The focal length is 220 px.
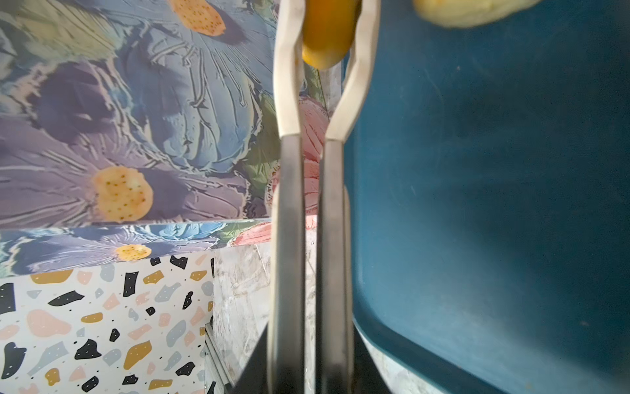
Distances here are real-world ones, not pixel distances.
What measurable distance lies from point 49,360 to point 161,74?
2.194 ft

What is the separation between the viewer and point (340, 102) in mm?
72

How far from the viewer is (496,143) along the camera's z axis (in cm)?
10.8

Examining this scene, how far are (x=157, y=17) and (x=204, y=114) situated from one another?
0.208 ft

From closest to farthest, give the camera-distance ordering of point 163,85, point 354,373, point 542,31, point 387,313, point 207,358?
point 354,373 → point 542,31 → point 163,85 → point 387,313 → point 207,358

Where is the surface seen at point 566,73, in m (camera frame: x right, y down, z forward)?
(0.104, -0.047, 0.090)

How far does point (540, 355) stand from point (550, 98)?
103 mm

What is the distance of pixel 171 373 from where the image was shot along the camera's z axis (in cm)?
57.0

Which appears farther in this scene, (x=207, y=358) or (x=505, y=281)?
(x=207, y=358)

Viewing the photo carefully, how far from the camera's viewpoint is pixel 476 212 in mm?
114

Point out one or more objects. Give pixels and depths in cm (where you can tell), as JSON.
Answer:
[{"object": "tray", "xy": [476, 205], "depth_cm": 11.4}, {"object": "orange-yellow bread", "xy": [327, 34]}]

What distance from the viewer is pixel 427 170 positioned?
13.4cm

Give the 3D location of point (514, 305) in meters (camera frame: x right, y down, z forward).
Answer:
(0.095, 0.048, 0.102)

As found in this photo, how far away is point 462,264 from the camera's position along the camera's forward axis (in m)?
0.120

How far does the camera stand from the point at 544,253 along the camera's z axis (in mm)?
95

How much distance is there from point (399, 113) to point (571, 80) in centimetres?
7.6

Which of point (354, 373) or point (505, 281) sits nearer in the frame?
point (354, 373)

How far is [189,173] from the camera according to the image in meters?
0.129
